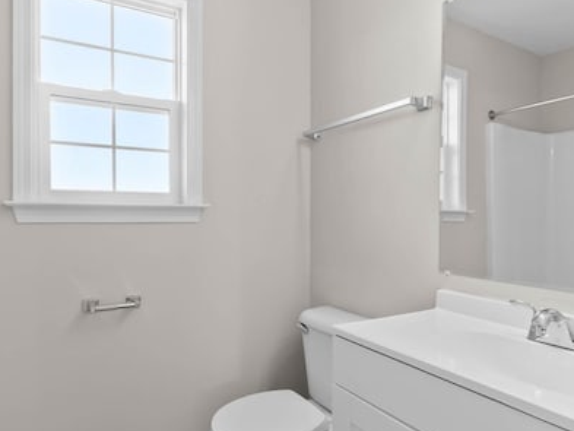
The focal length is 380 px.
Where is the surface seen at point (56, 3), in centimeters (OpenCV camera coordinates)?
(-90, -82, 139)

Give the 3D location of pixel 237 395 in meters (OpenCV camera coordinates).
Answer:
(-0.24, 0.82, 1.71)

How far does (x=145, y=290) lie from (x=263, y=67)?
114cm

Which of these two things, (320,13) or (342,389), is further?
(320,13)

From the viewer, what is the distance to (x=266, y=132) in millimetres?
1813

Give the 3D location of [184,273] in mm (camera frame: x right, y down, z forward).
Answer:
(-444, 250, 1575)

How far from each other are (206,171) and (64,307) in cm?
78

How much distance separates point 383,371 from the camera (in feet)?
3.18

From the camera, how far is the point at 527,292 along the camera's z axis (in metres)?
1.19

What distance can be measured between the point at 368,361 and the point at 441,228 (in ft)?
1.92

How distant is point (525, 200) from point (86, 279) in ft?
4.84

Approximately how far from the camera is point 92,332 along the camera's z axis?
1362mm

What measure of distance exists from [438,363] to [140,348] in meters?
1.11

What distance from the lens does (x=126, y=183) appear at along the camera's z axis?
151cm

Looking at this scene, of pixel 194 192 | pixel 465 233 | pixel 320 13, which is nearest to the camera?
pixel 465 233

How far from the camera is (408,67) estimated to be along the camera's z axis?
4.89 ft

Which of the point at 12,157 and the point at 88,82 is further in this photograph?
the point at 88,82

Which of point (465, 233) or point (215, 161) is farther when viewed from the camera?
point (215, 161)

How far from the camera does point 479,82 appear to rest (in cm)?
131

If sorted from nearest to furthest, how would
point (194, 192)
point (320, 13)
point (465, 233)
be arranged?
point (465, 233) < point (194, 192) < point (320, 13)

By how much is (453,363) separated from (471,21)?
106 cm

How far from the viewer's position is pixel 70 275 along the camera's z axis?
1.32 meters

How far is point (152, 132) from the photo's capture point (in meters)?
1.58
